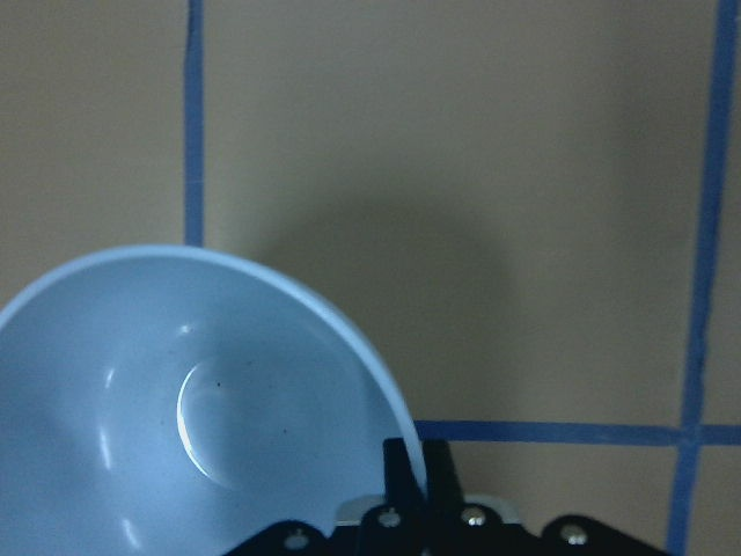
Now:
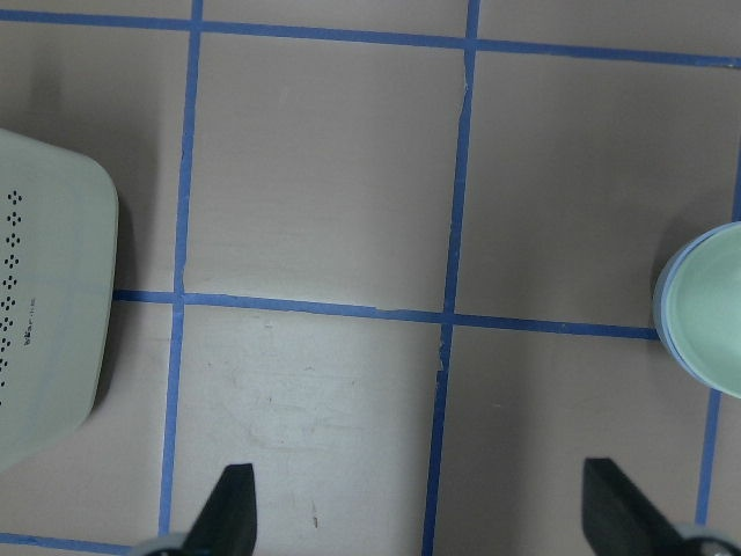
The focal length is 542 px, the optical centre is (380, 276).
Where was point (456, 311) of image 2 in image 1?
hidden
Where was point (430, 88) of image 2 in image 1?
[172, 46]
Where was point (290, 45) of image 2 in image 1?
out of view
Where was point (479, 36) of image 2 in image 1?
out of view
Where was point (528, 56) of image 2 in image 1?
out of view
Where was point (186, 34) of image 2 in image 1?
out of view
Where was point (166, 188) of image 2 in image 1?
out of view
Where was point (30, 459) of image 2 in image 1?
out of view
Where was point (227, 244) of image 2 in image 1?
out of view
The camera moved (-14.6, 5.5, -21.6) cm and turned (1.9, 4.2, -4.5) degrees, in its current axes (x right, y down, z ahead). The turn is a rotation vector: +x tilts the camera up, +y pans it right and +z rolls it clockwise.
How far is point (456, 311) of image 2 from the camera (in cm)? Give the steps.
Match in image 1: hidden, so can't triangulate
Estimated depth ≈ 47.6 cm
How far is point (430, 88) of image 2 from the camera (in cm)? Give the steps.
Match in image 1: (172, 46)
Lens distortion: small
Without the rotation = (172, 46) rotated by (-1.9, -4.2, 4.5) degrees = (147, 43)
Shift in x = 147 - 430 = -283 px
Pixels from centre = 147 - 380 = -233 px
Depth = (focal length × move right - pixels from centre × move ahead) / shift = (542 × (-14.6) - (-233) × (-21.6)) / (-283) = (-7913.2 - 5032.8) / (-283) = -12946 / (-283) = 45.7 cm
